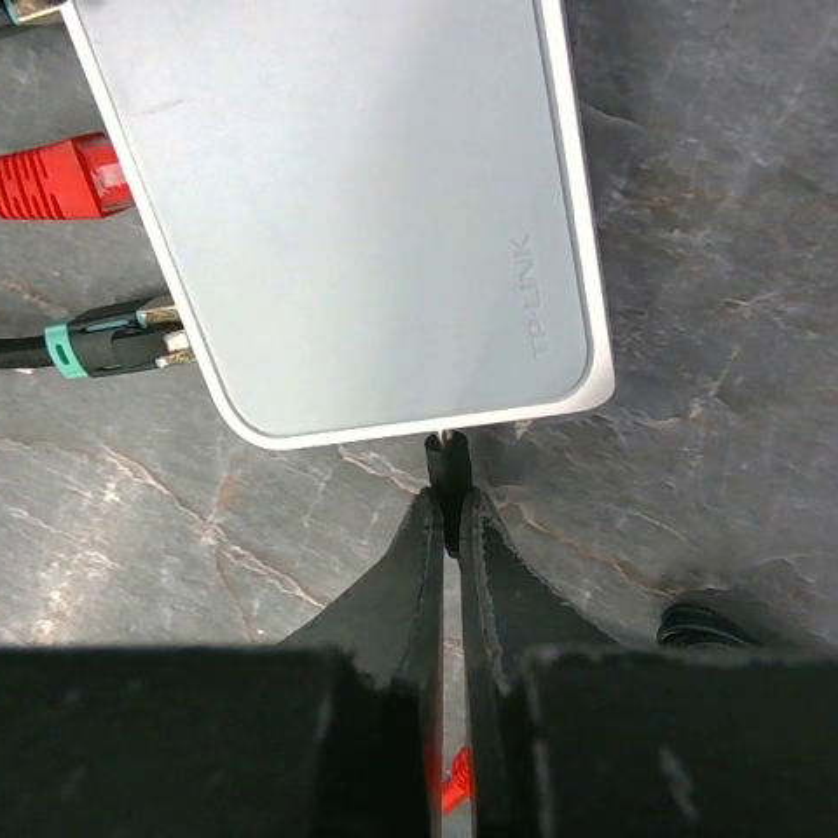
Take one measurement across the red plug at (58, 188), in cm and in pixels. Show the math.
Physical span ≈ 1.2 cm
Opposite edges: (48, 145), (65, 218)
Span in pixels = √((65 - 48)² + (218 - 145)²) = 75 px
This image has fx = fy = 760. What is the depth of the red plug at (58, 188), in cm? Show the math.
Depth = focal length · physical span / span in pixels = 760 · 1.2 / 75 = 12.2 cm
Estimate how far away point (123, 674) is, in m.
0.033
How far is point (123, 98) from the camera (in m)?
0.109
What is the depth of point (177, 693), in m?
0.033
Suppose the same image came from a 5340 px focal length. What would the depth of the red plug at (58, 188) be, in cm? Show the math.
Depth = focal length · physical span / span in pixels = 5340 · 1.2 / 75 = 85.4 cm
